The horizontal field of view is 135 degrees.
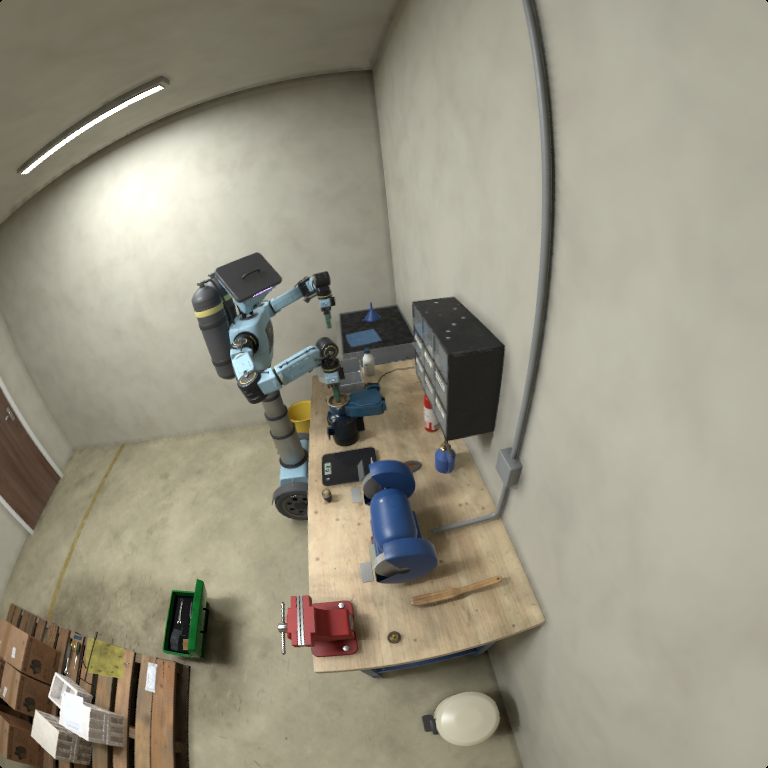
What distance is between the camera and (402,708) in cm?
101.1

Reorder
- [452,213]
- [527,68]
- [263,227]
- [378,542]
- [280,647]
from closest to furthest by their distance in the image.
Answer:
[527,68]
[378,542]
[452,213]
[280,647]
[263,227]

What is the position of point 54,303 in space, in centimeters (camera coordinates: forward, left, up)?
(186.7, 308.5, 75.4)

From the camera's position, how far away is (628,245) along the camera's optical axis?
33.0 centimetres

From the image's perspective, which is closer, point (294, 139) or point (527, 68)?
point (527, 68)

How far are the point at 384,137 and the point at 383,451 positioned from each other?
1.889 metres

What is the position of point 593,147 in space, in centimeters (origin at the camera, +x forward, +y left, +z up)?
(32.0, -30.9, 34.8)

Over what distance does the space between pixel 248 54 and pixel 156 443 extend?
3.427 metres

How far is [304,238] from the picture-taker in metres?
2.137

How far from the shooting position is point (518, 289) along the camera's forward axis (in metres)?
0.676

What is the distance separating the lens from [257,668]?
118.7 cm

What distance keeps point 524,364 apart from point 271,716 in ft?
6.413

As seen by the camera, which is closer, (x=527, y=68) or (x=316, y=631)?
(x=527, y=68)

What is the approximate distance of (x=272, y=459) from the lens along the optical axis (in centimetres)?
255.7

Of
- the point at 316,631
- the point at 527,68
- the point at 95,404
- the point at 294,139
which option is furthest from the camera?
the point at 95,404

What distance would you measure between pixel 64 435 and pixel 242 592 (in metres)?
3.323

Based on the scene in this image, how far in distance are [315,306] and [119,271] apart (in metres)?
1.730

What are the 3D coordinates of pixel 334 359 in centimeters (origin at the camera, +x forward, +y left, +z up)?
(113.3, 17.4, 8.6)

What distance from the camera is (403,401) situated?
1.570 m

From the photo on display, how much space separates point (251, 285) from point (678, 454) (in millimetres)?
1498

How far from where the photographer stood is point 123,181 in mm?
1561

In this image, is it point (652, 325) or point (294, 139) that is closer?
point (652, 325)

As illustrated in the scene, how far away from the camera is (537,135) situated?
431 mm
